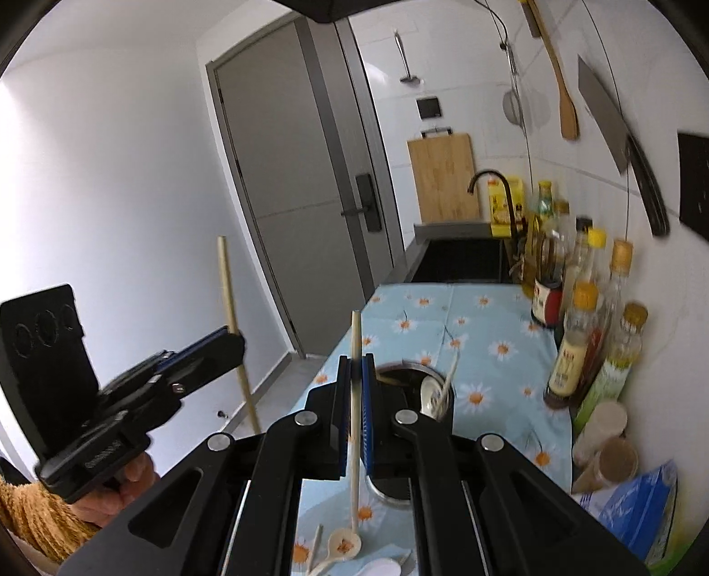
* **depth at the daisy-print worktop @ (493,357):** 46 cm
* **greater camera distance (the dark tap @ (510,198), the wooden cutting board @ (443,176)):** the wooden cutting board
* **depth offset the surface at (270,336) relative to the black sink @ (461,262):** 76 cm
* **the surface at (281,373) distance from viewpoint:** 191 cm
